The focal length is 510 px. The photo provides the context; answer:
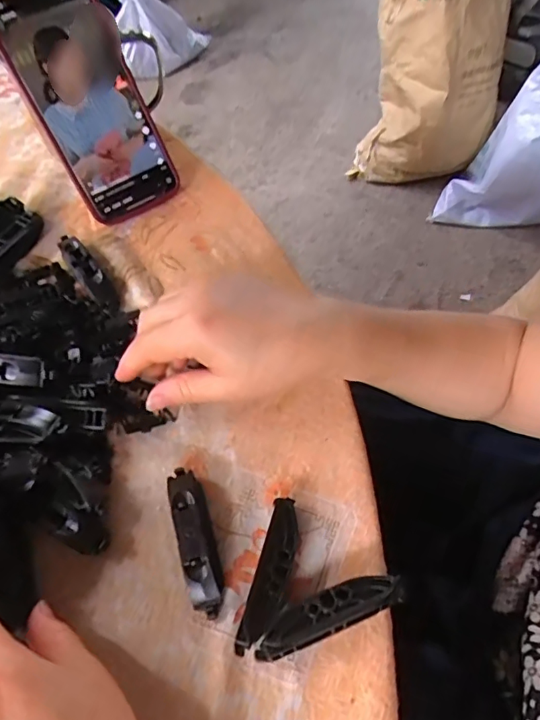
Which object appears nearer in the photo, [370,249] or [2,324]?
[2,324]

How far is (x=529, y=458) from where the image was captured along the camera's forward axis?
48.2 cm

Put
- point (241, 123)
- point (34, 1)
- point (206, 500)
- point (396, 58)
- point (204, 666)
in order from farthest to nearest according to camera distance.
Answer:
point (241, 123) > point (396, 58) > point (34, 1) > point (206, 500) > point (204, 666)

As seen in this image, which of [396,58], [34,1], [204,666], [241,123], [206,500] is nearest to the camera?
[204,666]

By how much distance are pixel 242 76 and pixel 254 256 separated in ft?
3.472

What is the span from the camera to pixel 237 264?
15.14 inches

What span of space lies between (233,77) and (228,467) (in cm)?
120.8

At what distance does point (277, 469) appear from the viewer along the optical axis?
30.8cm

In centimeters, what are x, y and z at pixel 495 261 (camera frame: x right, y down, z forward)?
(55.1, -23.9, 125.4)

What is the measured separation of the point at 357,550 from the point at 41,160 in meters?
0.405

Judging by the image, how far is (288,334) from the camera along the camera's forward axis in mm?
285

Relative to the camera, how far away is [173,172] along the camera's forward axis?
1.347 feet

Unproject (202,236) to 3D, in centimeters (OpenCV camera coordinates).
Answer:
(-5.2, -9.4, 40.0)

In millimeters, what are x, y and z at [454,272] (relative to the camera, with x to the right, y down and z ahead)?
(448, -212, 1245)

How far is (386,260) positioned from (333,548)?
1.059m

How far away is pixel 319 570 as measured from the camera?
27.6 centimetres

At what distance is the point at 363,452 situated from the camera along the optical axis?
30.9cm

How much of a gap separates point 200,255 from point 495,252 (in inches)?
41.94

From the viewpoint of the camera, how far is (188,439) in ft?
1.048

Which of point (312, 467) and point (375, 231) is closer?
point (312, 467)

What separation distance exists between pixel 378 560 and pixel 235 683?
97 mm

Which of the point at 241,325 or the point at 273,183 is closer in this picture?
the point at 241,325

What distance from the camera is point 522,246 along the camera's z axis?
126.0 cm
